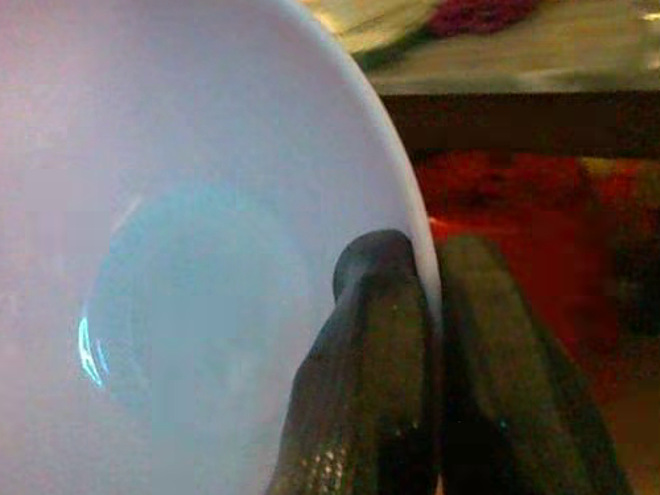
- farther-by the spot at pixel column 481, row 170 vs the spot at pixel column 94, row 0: 80.4 cm
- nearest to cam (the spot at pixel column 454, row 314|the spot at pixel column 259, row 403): the spot at pixel column 454, row 314
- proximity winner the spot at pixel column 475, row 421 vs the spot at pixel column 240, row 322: the spot at pixel column 475, row 421
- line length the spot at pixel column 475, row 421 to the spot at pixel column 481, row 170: 89.6 cm
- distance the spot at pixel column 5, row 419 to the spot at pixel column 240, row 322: 6.4 cm
